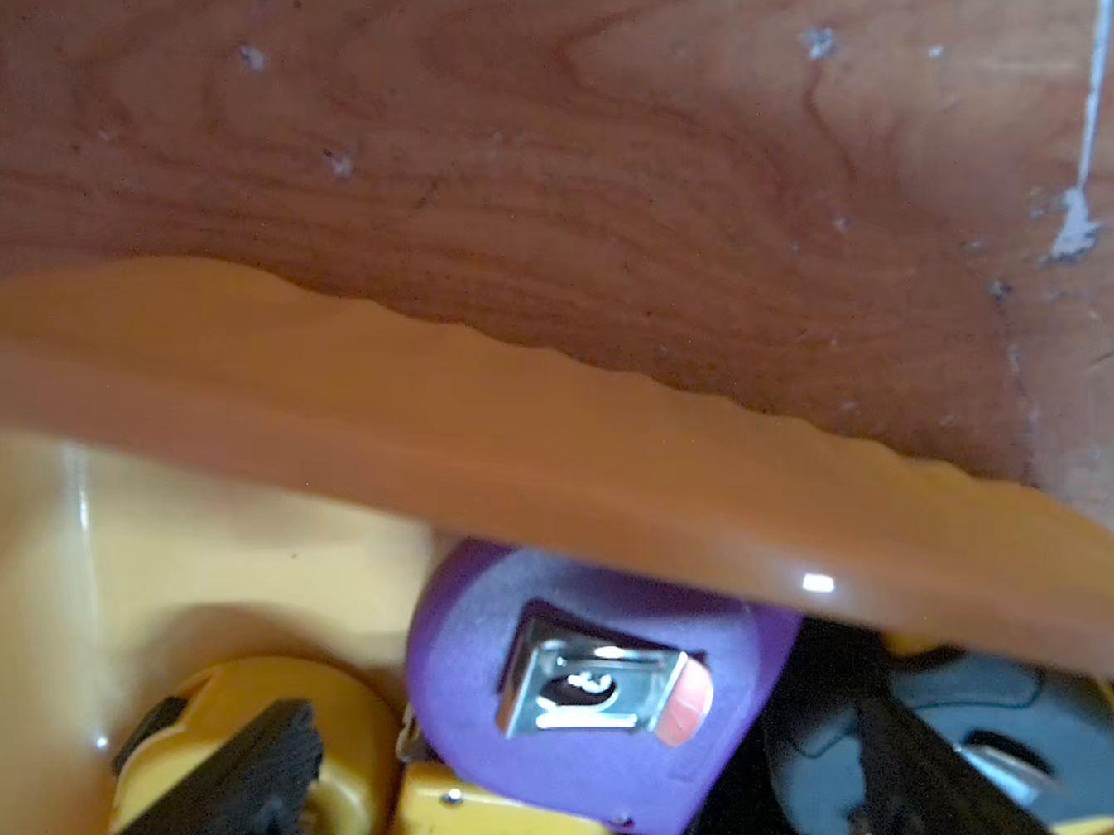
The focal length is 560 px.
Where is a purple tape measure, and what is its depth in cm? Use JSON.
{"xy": [556, 659], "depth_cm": 8.6}
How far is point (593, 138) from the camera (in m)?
0.093
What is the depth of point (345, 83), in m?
0.088
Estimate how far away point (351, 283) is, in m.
0.100
